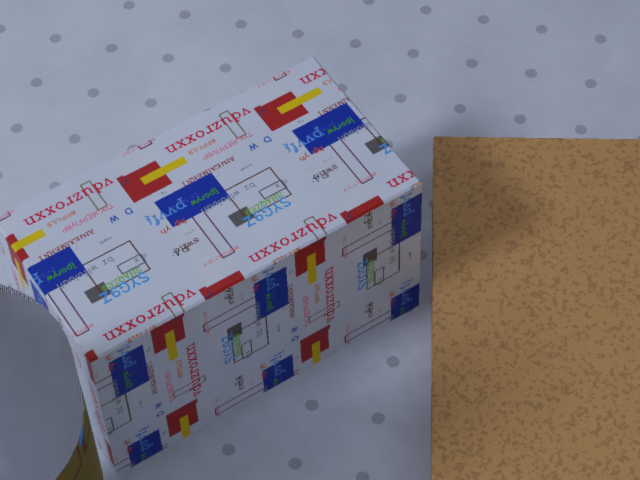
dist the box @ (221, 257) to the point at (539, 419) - 13 centimeters
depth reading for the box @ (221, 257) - 64 centimeters
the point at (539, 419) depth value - 66 centimeters
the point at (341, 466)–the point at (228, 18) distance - 22 centimeters
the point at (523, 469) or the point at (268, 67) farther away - the point at (268, 67)
